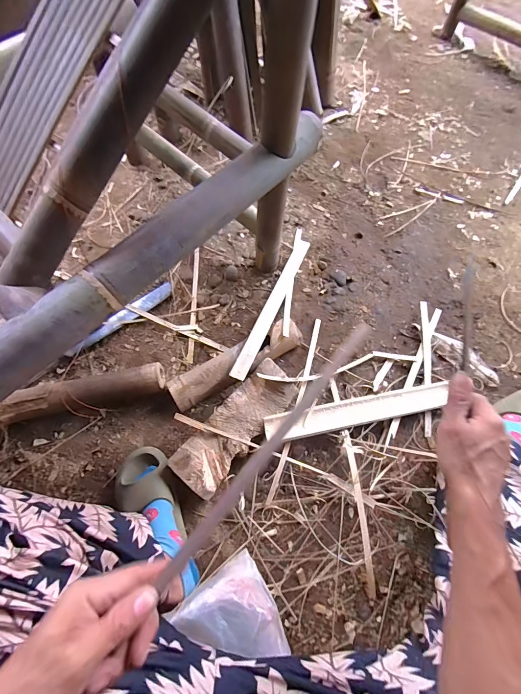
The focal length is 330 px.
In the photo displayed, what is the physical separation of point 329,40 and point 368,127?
256 mm

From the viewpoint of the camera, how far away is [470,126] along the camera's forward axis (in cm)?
110.3

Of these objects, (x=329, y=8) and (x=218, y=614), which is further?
(x=329, y=8)

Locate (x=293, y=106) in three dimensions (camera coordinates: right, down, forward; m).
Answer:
(0.048, -0.350, 0.486)

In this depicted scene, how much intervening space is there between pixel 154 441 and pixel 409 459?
0.544 m

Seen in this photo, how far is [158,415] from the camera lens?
0.724 m

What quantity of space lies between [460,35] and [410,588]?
1845 millimetres

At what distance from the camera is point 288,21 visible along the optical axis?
400 mm

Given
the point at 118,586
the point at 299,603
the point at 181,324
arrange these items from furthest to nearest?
the point at 181,324 > the point at 299,603 > the point at 118,586

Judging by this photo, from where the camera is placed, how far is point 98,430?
71.1 cm

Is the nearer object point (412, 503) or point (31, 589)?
point (31, 589)

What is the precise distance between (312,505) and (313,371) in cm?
28.0

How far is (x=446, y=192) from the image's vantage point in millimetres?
992

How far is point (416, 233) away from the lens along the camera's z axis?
36.97 inches

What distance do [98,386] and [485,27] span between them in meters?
1.873

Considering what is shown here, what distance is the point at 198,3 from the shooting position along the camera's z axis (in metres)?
0.375

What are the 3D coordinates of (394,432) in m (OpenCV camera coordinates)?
(0.287, 0.184, 0.715)

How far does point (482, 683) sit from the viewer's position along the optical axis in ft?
0.868

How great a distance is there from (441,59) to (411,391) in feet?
4.256

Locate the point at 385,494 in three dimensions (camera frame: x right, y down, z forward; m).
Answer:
(0.256, 0.301, 0.682)

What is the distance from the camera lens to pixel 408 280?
0.892m

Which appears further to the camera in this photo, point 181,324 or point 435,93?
point 435,93

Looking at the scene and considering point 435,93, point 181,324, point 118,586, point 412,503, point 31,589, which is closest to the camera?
point 118,586
